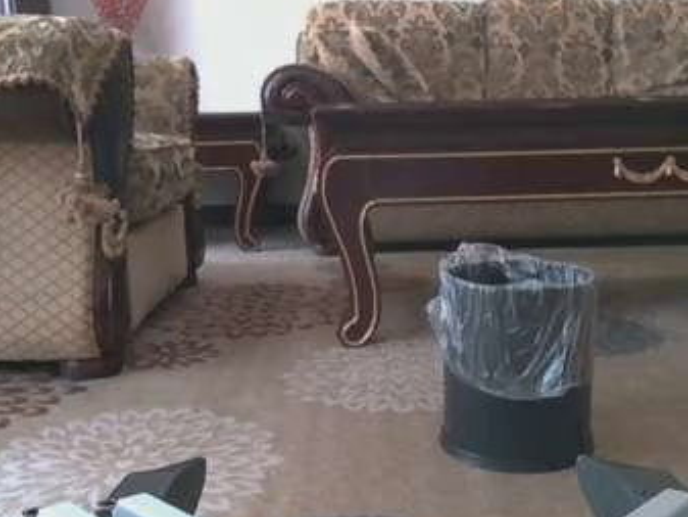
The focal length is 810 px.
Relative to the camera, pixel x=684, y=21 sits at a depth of 3.24 metres.
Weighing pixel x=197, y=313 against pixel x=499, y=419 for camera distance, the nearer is pixel x=499, y=419.
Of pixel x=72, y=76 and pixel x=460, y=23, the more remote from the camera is pixel x=460, y=23.
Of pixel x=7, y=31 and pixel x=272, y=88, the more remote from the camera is pixel x=272, y=88.
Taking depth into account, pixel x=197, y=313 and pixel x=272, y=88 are 1.01 metres apart.
